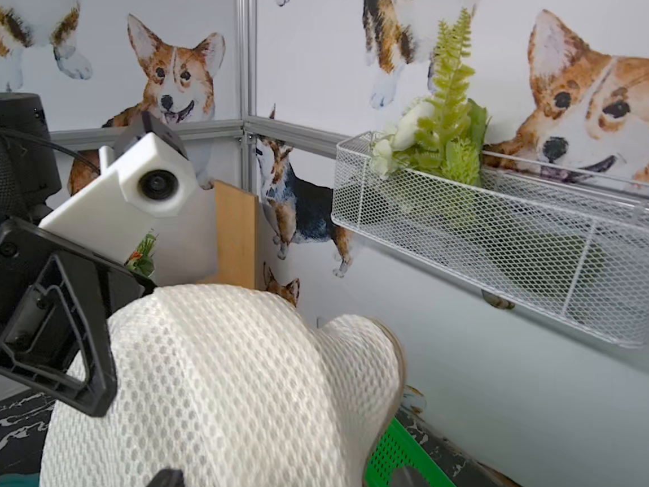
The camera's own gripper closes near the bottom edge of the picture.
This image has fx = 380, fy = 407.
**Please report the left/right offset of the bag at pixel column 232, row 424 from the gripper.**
Left by 2.2cm

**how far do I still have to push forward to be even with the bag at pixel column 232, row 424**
Approx. 3.7cm

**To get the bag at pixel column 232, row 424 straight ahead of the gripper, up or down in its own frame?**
Down

